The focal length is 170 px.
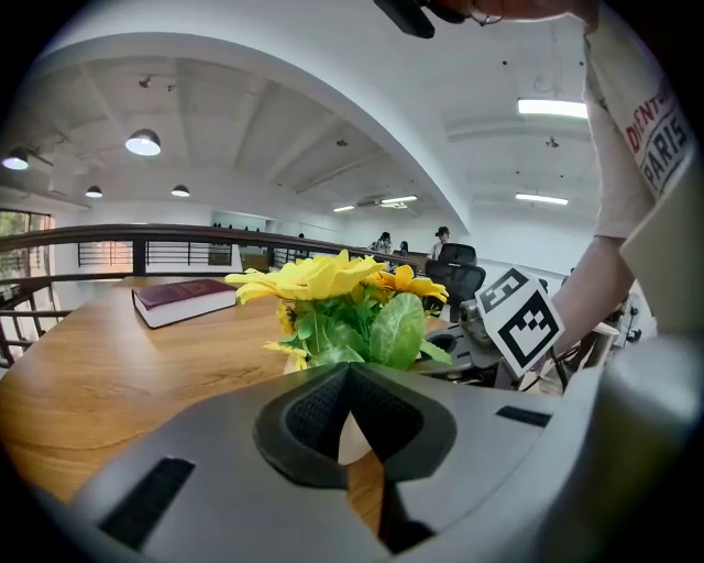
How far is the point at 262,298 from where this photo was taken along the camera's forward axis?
1.611ft

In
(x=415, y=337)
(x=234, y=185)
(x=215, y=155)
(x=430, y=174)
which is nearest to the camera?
(x=415, y=337)

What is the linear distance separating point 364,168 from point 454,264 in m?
3.91

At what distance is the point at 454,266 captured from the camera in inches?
49.59

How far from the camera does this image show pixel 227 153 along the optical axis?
10.818 feet

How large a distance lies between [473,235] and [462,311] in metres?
5.67

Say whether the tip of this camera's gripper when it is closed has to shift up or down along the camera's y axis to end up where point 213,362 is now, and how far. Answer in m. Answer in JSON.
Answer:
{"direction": "down", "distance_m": 0.059}

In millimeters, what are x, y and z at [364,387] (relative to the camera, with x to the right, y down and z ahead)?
(9, 58, 82)

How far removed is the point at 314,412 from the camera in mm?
66

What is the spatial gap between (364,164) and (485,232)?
156.71 inches

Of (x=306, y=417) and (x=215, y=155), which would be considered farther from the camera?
(x=215, y=155)

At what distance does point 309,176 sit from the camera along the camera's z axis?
468.8cm

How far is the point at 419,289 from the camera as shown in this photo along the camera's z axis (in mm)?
131

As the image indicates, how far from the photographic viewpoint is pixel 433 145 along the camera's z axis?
1934 millimetres

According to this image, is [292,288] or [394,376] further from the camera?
[292,288]

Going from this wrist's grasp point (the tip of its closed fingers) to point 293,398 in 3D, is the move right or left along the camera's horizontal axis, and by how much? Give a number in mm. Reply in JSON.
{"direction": "left", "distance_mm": 31}

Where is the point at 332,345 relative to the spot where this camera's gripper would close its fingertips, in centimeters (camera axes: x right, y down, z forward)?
(-2.0, -0.7, 0.6)

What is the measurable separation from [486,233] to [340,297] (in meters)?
5.84

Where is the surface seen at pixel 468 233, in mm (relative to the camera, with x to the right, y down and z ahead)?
(3518, -1439, 4199)

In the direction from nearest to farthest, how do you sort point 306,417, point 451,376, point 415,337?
point 306,417 < point 415,337 < point 451,376

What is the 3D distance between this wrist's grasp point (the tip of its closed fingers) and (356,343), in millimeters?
11

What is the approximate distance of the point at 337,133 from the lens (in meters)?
2.74

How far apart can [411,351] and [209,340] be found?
1.007ft

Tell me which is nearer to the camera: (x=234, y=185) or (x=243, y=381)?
(x=243, y=381)

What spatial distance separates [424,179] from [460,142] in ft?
5.34

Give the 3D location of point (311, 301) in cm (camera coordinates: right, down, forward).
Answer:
(-2.6, 1.4, 11.4)

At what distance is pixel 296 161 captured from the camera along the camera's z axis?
12.809ft
